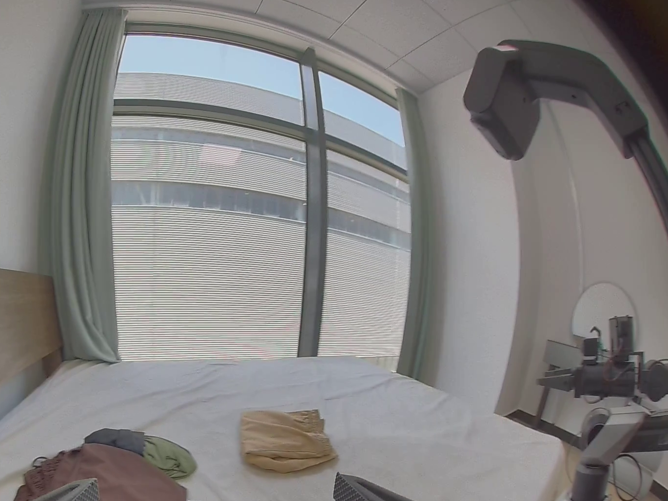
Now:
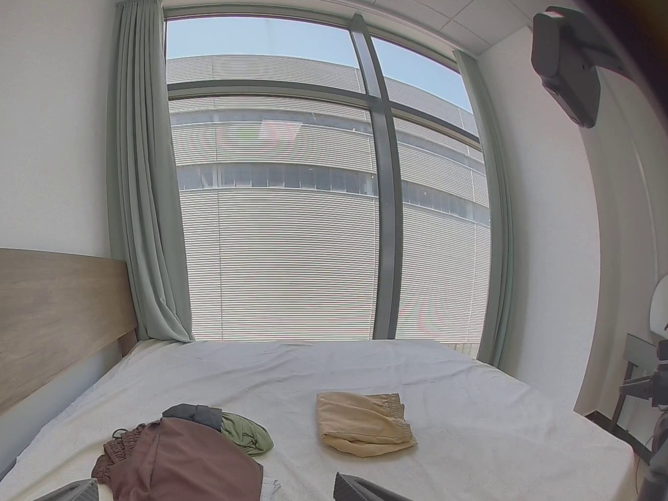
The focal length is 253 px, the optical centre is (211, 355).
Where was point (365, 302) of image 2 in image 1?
[291, 321]
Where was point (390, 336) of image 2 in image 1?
[313, 353]
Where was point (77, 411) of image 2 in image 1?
out of view
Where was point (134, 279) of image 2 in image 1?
[61, 295]
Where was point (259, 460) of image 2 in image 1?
[182, 483]
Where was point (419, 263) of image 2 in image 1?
[341, 285]
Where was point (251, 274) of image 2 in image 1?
[180, 294]
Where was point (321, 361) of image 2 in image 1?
[246, 380]
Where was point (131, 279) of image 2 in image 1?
[58, 295]
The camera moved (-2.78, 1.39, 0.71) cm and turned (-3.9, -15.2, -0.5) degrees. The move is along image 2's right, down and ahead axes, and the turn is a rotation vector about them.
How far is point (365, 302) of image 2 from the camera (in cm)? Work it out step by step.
Match in image 1: (291, 321)
Lens distortion: too large to triangulate
Depth ≈ 154.1 cm
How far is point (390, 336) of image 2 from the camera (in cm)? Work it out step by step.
Match in image 1: (313, 353)
Lens distortion: too large to triangulate
Depth ≈ 145.5 cm
